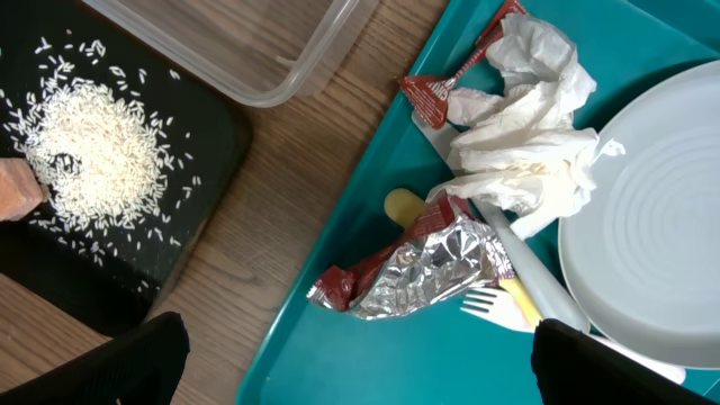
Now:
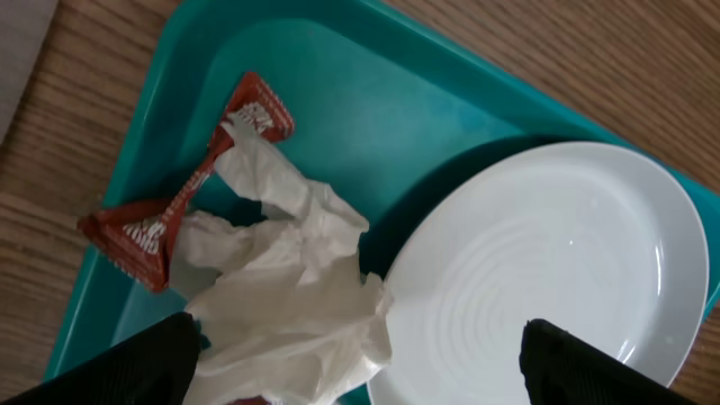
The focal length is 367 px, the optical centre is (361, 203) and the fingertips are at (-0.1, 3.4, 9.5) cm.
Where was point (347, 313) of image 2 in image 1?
[576, 138]
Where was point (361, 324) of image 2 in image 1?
[586, 144]
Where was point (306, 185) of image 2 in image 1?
[569, 44]
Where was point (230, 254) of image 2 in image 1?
[482, 113]
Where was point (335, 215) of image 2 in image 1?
[582, 70]
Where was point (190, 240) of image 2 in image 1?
[455, 104]
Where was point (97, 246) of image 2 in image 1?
[405, 94]
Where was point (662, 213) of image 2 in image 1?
out of view
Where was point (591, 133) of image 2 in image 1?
out of view
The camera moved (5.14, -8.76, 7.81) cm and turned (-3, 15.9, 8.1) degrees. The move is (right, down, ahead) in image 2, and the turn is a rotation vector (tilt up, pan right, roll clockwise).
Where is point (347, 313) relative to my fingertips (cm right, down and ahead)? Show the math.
Match in image 1: (576, 138)
Lens distortion: small
Without the rotation = (576, 138) rotated by (3, -15.9, -8.1) degrees = (447, 106)
Disparity in y = 106 - 313 = -207 px
Pixels from centre = 106 - 203 = -97 px
Depth = (focal length * move down - pixels from centre * move ahead) / disparity = (367 * (-8.76) - (-97) * 7.81) / (-207) = (-3214.92 - (-757.57)) / (-207) = -2457.35 / (-207) = 11.9 cm
Right of the camera = (x - centre x) * depth / focal length = (347 - 361) * 11.9 / 367 = -0.5 cm
Down from the camera = (y - centre y) * depth / focal length = (313 - 203) * 11.9 / 367 = 3.6 cm
Offset = (right, down, depth) - fingertips = (-0.5, 3.6, 11.9) - (-0.1, 3.4, 9.5) = (-0.4, 0.2, 2.4) cm
Between the fingers? no
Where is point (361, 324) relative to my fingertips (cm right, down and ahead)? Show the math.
Match in image 1: (586, 144)
Lens distortion: small
Without the rotation = (586, 144) rotated by (3, -15.9, -8.1) degrees = (455, 111)
Disparity in y = 111 - 324 = -213 px
Pixels from centre = 111 - 203 = -92 px
Depth = (focal length * move down - pixels from centre * move ahead) / disparity = (367 * (-8.76) - (-92) * 7.81) / (-213) = (-3214.92 - (-718.52)) / (-213) = -2496.4 / (-213) = 11.7 cm
Right of the camera = (x - centre x) * depth / focal length = (361 - 361) * 11.7 / 367 = 0.0 cm
Down from the camera = (y - centre y) * depth / focal length = (324 - 203) * 11.7 / 367 = 3.9 cm
Offset = (right, down, depth) - fingertips = (0.0, 3.9, 11.7) - (-0.1, 3.4, 9.5) = (0.1, 0.5, 2.2) cm
Between the fingers? no
